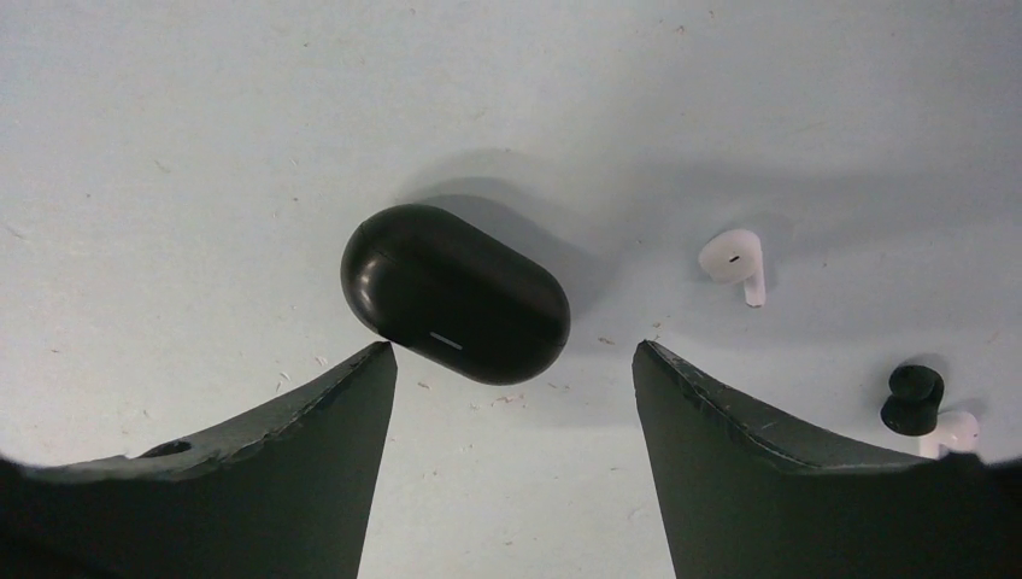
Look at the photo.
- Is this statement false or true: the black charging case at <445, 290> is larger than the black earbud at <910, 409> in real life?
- true
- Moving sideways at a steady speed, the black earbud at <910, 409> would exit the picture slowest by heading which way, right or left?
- left
